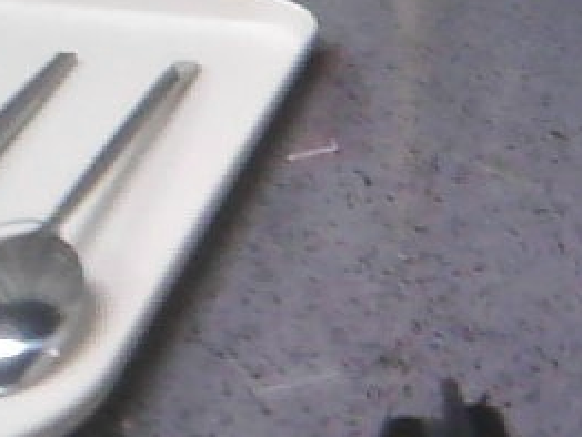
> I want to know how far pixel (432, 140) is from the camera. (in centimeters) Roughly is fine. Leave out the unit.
36
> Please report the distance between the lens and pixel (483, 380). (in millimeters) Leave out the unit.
252
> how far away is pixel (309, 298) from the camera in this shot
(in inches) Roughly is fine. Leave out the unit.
11
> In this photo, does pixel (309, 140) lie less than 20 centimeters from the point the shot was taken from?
no
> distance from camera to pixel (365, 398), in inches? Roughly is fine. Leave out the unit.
10
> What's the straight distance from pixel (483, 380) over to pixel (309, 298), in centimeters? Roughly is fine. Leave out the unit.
5
